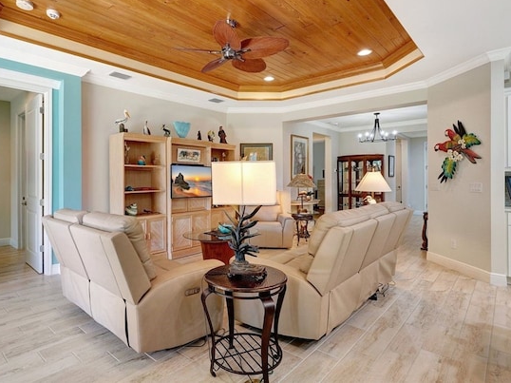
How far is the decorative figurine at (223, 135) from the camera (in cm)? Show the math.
Endpoints: (219, 126), (224, 143)
Physical span ≈ 35.0 cm
Span in pixels = sqrt((224 - 219)^2 + (143 - 126)^2) = 18 px
Focal length ≈ 300 px
Distance from the camera = focal length * physical span / span in pixels = 300 * 35.0 / 18 = 583.3 cm
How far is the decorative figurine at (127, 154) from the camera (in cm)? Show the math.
Endpoints: (126, 141), (126, 164)
Physical span ≈ 34.3 cm
Span in pixels = 164 - 141 = 23 px
Distance from the camera = focal length * physical span / span in pixels = 300 * 34.3 / 23 = 447.4 cm
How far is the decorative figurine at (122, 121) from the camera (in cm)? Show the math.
Endpoints: (124, 109), (120, 132)
Physical span ≈ 34.7 cm
Span in pixels = sqrt((124 - 120)^2 + (132 - 109)^2) = 23 px
Distance from the camera = focal length * physical span / span in pixels = 300 * 34.7 / 23 = 452.6 cm
